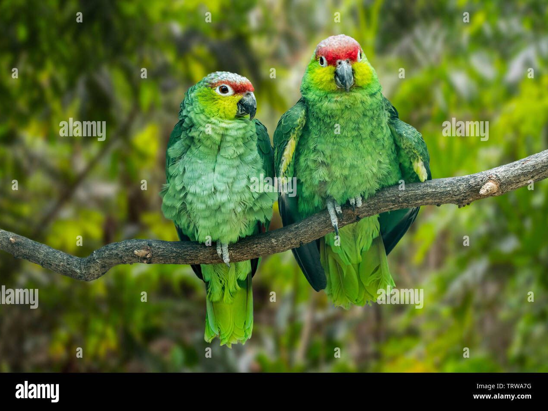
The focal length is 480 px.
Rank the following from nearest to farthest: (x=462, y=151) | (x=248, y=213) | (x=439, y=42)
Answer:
(x=248, y=213) → (x=462, y=151) → (x=439, y=42)

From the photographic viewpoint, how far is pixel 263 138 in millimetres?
2621

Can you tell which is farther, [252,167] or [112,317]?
[112,317]

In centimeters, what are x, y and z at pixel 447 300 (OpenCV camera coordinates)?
(156, 85, 436)

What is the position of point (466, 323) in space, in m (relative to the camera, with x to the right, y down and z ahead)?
(1.70, 1.04, 4.26)

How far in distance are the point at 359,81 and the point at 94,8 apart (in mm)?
2801

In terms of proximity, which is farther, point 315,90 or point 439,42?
point 439,42

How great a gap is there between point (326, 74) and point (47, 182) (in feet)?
11.3

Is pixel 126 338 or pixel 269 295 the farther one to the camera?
pixel 269 295

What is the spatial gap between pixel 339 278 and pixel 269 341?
1.99 m

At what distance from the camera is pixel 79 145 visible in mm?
4771

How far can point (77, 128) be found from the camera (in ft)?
14.1

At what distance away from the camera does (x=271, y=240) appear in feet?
7.97

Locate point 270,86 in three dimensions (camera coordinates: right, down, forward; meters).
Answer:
(-0.03, -1.05, 4.26)

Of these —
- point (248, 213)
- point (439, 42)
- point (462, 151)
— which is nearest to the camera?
point (248, 213)

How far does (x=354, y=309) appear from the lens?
4774 millimetres

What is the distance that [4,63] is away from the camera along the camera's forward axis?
13.9ft

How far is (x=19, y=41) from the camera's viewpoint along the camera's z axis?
163 inches

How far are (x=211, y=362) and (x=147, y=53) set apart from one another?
114 inches

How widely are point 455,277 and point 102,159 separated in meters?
3.45

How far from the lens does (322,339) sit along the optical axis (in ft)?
15.1

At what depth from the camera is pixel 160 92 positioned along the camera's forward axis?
14.8 feet

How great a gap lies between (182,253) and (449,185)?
1.34 meters
